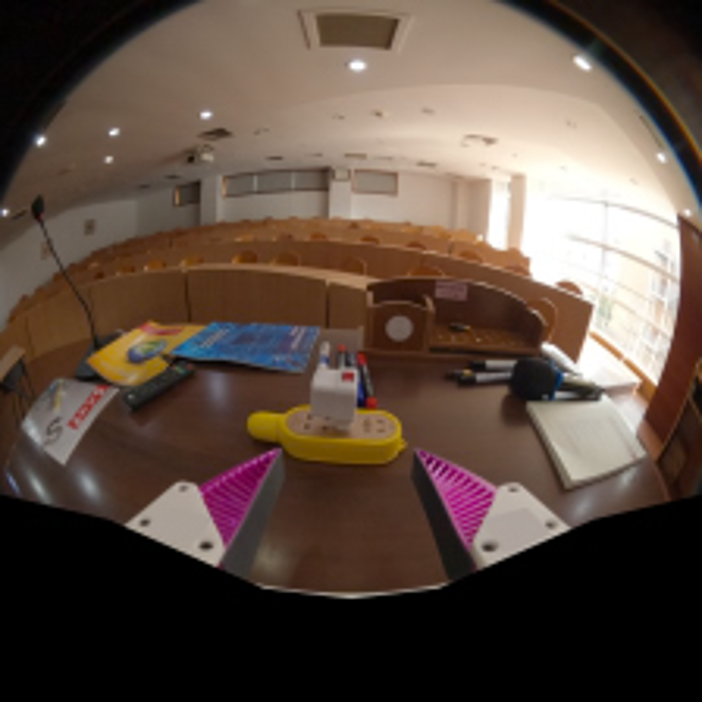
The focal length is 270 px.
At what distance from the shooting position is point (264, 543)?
192 mm

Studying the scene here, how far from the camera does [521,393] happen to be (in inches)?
16.05

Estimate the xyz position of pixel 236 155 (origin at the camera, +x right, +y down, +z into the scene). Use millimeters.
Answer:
(-2104, -3570, 3719)

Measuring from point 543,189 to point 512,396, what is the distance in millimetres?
5931

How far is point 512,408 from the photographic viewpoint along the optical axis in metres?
0.388

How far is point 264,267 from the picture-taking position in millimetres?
2244

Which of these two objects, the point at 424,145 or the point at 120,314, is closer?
the point at 120,314

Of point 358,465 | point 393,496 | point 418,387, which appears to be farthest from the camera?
point 418,387

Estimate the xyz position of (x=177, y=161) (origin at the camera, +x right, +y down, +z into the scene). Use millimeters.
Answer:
(-3084, -3334, 3141)

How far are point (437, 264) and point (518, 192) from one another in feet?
12.539

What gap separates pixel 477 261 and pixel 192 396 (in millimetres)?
3271

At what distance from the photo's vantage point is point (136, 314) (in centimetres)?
256.8

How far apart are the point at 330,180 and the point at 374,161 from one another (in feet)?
4.797

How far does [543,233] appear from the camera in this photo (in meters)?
4.155

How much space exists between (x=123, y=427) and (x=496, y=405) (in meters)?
0.588

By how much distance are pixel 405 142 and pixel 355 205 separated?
3.095m

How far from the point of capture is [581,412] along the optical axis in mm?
349

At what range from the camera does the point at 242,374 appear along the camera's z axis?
0.449 meters

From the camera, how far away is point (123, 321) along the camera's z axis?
2.602 m

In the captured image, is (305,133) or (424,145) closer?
(305,133)

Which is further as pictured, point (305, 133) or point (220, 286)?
point (305, 133)

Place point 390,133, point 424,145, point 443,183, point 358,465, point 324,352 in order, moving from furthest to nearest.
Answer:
point 443,183 → point 424,145 → point 390,133 → point 324,352 → point 358,465

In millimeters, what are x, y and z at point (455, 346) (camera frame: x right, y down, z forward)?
(210, -7, 524)
